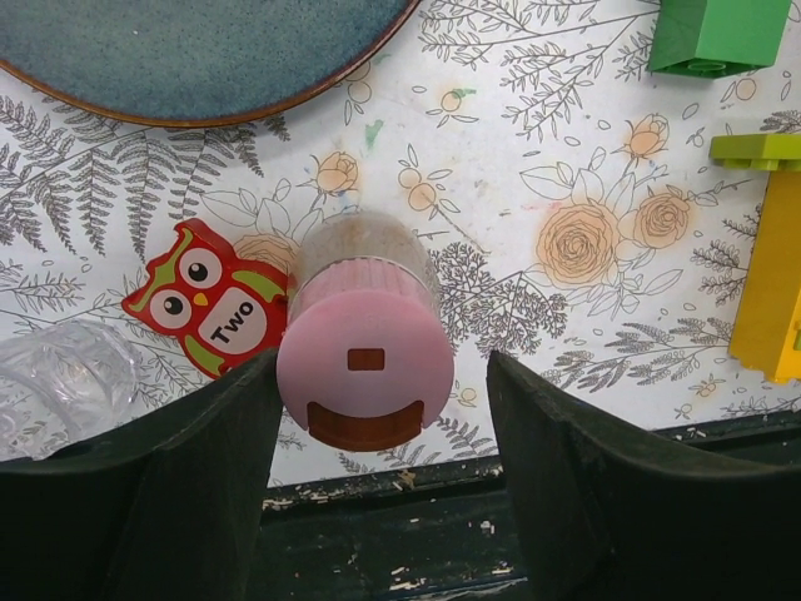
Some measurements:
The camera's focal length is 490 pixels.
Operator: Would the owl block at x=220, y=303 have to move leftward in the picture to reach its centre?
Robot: no
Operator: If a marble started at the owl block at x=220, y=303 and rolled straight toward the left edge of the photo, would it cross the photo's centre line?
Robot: no
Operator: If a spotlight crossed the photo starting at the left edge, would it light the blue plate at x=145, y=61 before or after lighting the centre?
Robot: before
